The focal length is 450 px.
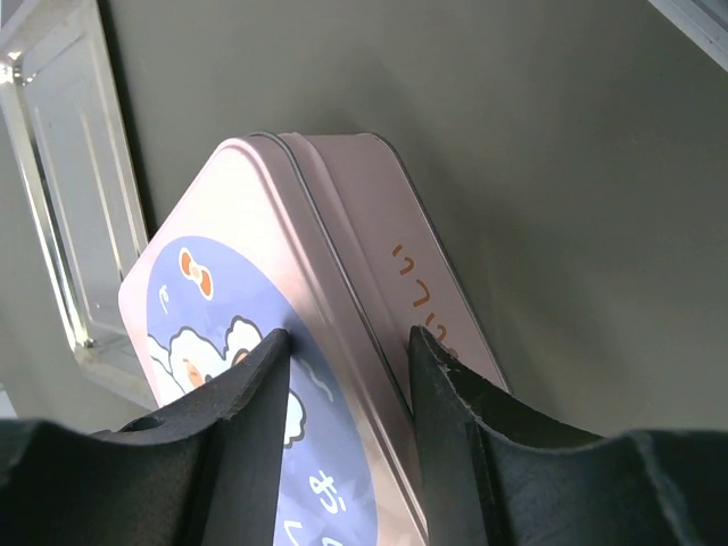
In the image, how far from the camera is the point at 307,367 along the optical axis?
152 millimetres

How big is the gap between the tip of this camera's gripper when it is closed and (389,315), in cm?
1.4

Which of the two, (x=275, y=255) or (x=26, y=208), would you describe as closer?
(x=275, y=255)

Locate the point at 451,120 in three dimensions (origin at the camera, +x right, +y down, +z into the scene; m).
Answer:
(0.032, -0.058, 0.164)

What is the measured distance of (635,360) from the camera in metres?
0.144

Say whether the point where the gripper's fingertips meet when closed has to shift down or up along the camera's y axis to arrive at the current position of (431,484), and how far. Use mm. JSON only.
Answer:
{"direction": "down", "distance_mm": 34}

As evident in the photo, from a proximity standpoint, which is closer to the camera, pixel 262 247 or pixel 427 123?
pixel 262 247

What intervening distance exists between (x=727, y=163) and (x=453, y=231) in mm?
85

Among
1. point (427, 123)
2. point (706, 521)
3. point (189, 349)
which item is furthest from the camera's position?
point (189, 349)

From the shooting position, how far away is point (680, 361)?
136 millimetres

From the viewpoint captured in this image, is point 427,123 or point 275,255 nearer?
point 275,255

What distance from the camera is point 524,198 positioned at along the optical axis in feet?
0.506

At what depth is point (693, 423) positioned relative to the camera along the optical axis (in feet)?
0.454

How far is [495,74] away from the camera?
0.493 ft

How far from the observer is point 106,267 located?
1.340ft

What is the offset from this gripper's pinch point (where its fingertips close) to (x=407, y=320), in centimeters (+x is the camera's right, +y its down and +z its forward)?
(1.9, -0.5, 0.6)

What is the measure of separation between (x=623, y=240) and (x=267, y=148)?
0.116 metres

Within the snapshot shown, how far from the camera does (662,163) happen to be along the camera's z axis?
127 millimetres

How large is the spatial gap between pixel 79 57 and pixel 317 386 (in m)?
0.347

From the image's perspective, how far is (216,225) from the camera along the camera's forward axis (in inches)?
6.46

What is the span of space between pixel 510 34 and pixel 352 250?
0.087 meters

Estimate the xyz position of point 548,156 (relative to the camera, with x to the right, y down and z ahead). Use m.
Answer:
(0.061, -0.040, 0.146)

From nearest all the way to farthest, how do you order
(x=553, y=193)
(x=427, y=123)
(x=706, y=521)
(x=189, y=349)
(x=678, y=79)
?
1. (x=706, y=521)
2. (x=678, y=79)
3. (x=553, y=193)
4. (x=427, y=123)
5. (x=189, y=349)

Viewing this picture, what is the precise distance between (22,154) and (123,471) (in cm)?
55.8

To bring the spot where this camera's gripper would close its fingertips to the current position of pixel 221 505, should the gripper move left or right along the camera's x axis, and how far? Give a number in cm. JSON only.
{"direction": "left", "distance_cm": 1.9}

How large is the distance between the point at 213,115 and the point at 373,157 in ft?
0.428

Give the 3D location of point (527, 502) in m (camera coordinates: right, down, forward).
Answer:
(0.020, 0.027, 0.053)
